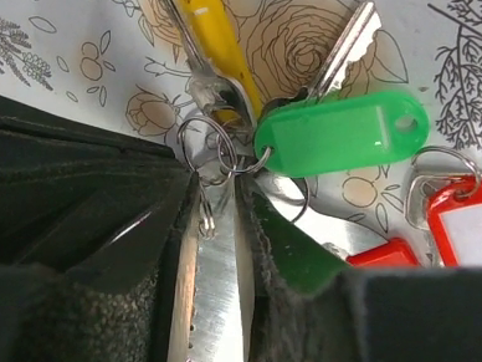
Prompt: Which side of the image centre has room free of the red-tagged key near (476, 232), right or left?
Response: left

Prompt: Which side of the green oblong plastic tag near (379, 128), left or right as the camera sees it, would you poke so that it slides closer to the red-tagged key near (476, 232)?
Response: left

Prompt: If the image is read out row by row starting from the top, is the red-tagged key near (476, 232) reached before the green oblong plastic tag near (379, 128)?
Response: no

